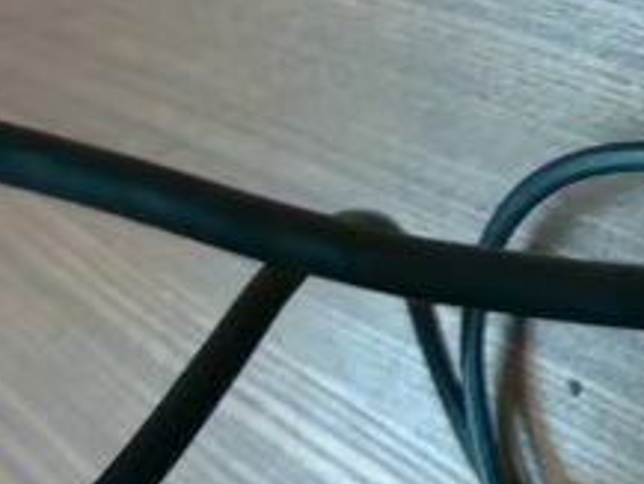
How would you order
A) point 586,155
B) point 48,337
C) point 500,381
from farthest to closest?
1. point 48,337
2. point 500,381
3. point 586,155

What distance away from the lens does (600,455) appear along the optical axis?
200 mm

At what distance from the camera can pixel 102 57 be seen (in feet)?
0.974

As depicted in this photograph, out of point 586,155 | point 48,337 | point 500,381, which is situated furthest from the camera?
point 48,337

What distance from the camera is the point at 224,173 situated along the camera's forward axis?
0.884ft

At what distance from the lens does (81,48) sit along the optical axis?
0.303m

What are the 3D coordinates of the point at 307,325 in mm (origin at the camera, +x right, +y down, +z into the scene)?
(-2, 22, 258)

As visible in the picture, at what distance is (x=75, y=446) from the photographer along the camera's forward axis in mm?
350

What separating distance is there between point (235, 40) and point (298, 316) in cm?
7.2

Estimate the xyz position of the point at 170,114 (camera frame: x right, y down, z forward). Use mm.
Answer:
(-39, -35, 281)

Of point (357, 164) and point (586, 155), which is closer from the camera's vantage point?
point (586, 155)

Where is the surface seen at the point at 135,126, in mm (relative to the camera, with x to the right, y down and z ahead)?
(-50, -32, 292)

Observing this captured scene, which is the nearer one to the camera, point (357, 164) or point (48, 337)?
point (357, 164)

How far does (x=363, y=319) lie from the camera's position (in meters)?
0.243

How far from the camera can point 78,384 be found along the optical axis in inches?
13.40

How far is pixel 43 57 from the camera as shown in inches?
12.52

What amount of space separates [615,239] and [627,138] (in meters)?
0.021

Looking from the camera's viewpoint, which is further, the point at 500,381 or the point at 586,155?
the point at 500,381

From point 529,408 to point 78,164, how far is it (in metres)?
0.138

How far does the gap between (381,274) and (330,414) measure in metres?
0.173

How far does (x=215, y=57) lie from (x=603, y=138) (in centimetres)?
11.5

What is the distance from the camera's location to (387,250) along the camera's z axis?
9.0 centimetres

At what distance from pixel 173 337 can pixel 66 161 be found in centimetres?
20.3
